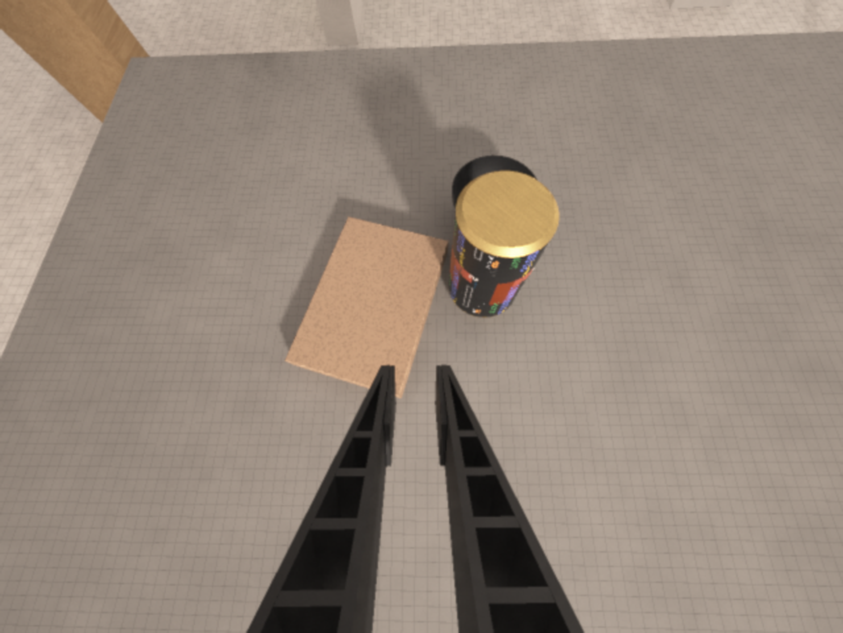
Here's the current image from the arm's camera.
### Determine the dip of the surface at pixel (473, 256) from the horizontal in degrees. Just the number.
90

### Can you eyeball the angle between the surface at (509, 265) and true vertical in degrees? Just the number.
0

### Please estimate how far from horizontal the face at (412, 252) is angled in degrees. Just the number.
0

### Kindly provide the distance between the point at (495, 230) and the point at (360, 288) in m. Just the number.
0.15

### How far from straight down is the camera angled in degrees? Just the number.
19

